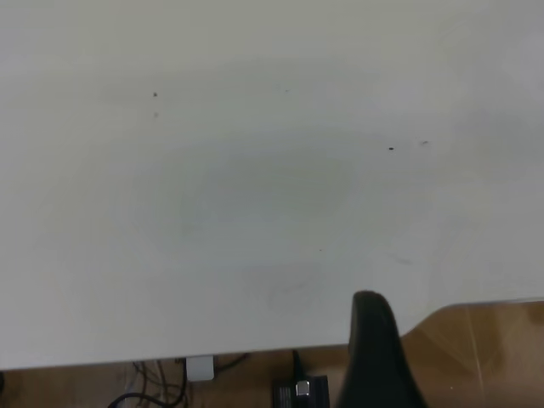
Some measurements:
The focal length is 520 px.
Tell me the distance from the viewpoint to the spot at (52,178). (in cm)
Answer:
About 43.8 centimeters
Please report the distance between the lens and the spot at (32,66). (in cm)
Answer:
About 46.9 centimeters
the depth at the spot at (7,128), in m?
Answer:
About 0.452 meters
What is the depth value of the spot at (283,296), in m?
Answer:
About 0.407 meters
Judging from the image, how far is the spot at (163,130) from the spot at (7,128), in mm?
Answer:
About 134 millimeters
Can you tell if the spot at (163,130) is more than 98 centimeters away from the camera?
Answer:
No
